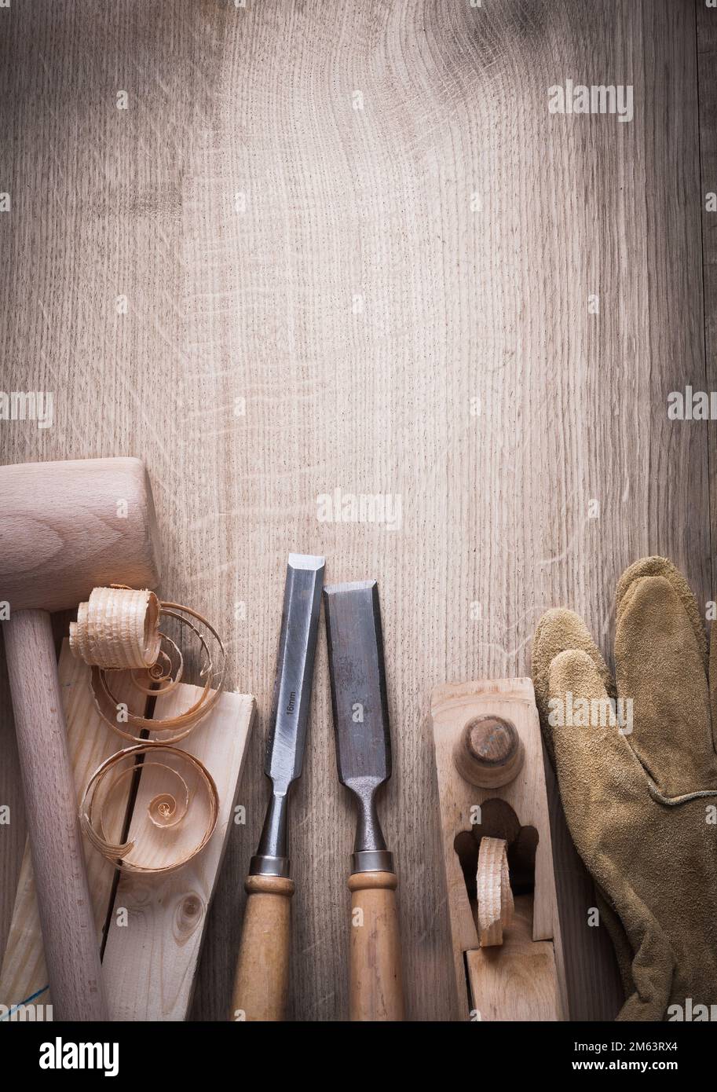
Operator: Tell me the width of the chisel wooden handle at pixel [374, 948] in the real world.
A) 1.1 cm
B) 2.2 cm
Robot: B) 2.2 cm
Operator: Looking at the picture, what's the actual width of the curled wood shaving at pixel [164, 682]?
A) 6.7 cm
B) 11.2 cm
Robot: A) 6.7 cm
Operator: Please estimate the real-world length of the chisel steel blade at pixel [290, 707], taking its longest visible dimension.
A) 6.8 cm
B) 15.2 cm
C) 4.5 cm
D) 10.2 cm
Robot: B) 15.2 cm
